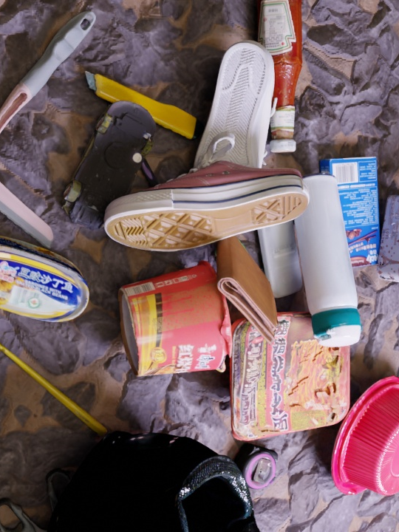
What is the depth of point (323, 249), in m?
0.855
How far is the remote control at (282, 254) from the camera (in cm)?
92.6
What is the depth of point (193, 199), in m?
0.754
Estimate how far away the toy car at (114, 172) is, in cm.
79.8
